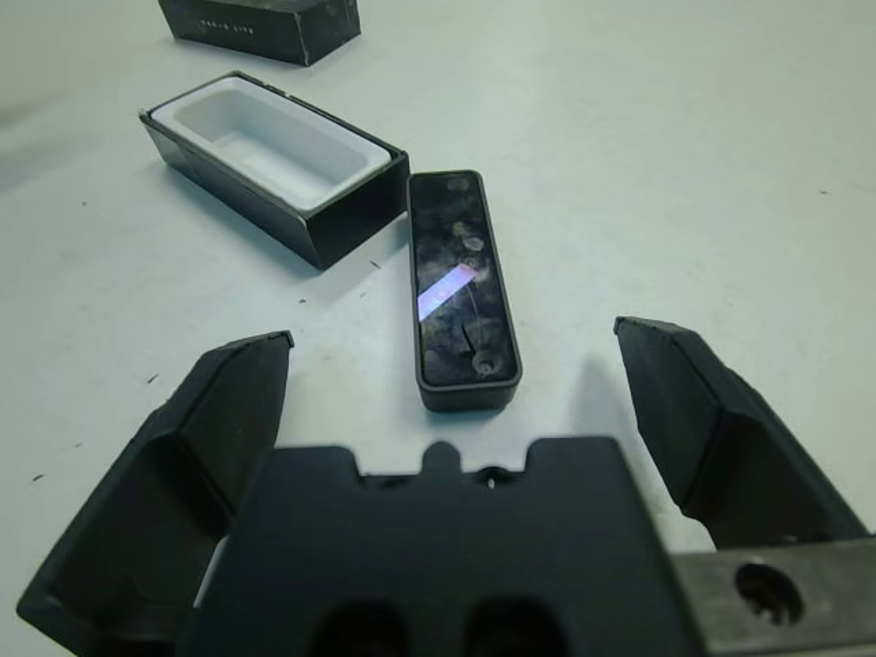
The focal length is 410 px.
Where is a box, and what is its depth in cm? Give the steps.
Pixel: (311, 178)
Opposite edges: (238, 211), (311, 105)
Size in the image = √((311 − 238)² + (211 − 105)²) = 129 px
Actual size ≈ 5.2 cm
Distance = focal length × actual size / size in the image = 410 × 5.2 / 129 = 16.5 cm
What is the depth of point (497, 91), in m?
0.21
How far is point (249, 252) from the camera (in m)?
0.15
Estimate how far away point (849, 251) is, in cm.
14.8
